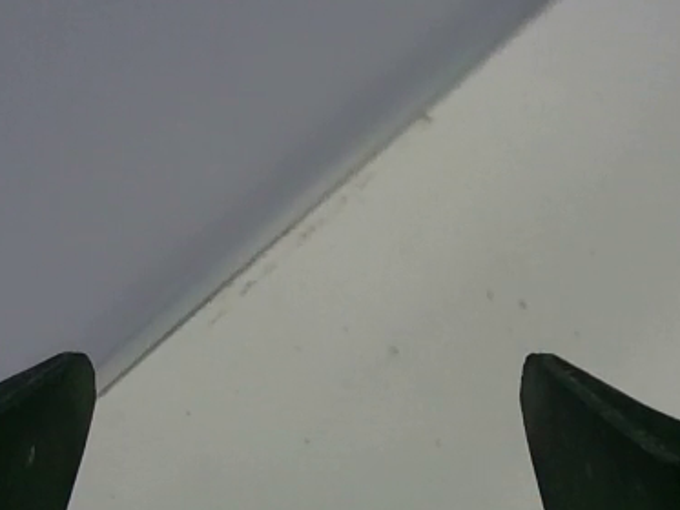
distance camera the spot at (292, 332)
I'd say 60.4 cm.

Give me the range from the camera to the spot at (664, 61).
Roughly 65.4 cm from the viewpoint.

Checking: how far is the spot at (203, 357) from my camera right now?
Approximately 61.5 cm.

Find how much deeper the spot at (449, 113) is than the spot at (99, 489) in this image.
Roughly 11.2 cm farther from the camera.

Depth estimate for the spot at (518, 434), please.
It's about 50.5 cm away.

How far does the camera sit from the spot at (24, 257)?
Roughly 54.5 cm.

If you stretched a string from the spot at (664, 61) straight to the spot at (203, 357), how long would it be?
It comes to 49.5 cm.

